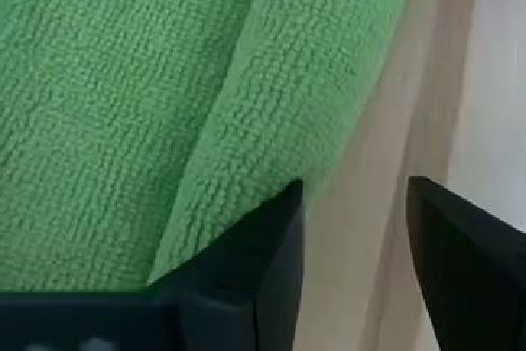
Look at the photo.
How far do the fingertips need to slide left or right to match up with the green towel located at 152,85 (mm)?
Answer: 49 millimetres to the left.
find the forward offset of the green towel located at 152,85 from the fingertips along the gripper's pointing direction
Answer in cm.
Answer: 1.6 centimetres.
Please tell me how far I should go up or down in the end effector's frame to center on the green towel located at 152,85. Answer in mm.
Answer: 23 millimetres up.
